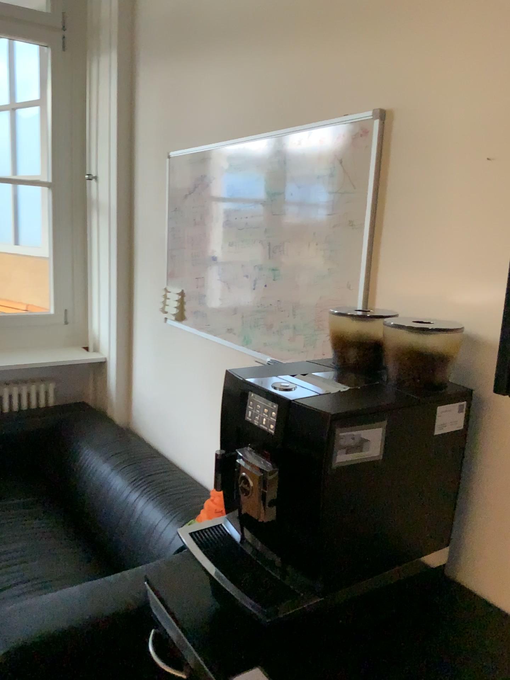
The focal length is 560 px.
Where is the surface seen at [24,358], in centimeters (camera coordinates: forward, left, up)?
(307, 125, -14)

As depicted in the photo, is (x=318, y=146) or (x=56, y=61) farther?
(x=56, y=61)

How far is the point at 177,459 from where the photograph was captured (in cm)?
236

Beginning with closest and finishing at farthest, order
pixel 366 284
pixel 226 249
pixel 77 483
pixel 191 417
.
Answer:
pixel 366 284
pixel 226 249
pixel 191 417
pixel 77 483

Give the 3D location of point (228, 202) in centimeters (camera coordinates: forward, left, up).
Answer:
(194, 9, 45)

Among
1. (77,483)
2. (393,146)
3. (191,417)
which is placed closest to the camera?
(393,146)

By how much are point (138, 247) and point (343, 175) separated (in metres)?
1.44

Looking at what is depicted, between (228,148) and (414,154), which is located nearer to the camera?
(414,154)

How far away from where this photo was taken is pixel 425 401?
1050mm

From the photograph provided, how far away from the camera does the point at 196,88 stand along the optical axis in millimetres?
2100

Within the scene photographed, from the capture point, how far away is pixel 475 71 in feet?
3.68

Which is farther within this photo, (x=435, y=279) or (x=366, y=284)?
(x=366, y=284)

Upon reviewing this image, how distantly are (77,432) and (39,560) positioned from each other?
791 mm

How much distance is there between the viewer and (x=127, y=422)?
2875 mm

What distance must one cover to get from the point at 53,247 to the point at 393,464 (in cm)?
271

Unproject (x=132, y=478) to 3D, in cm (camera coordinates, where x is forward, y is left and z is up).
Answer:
(225, 48, -58)

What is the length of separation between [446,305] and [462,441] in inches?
11.4

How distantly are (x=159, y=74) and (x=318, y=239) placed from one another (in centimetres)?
131

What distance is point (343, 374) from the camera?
1.22 metres

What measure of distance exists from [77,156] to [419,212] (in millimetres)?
2366

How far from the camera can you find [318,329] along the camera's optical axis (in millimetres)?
1559

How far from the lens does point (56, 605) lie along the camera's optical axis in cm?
143

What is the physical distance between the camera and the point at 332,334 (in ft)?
3.98
